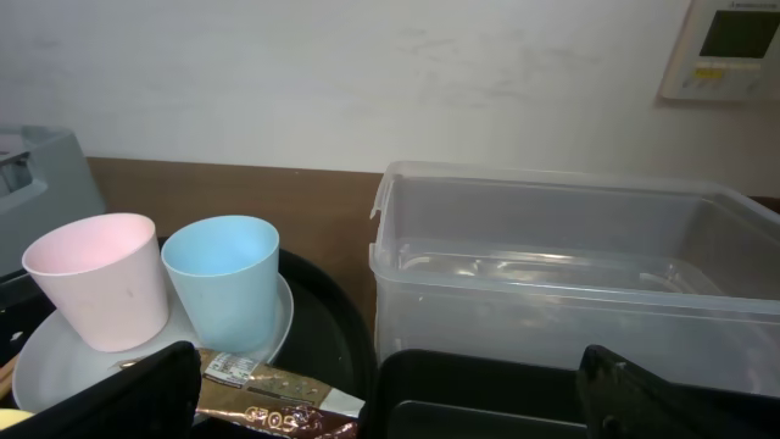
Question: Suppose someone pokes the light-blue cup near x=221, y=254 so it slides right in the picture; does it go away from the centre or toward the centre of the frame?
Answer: toward the centre

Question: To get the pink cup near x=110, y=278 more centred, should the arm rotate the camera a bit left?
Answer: yes

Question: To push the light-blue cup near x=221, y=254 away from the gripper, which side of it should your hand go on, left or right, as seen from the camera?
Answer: right

